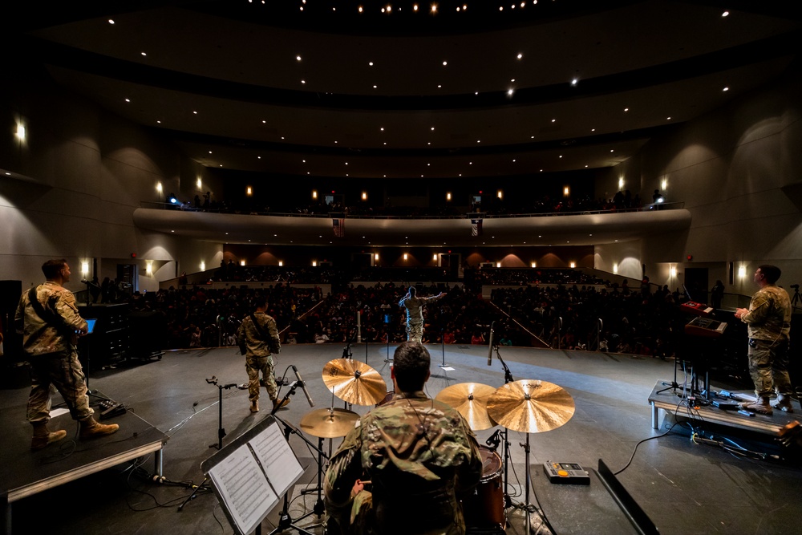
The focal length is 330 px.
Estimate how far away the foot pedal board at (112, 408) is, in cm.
423.8
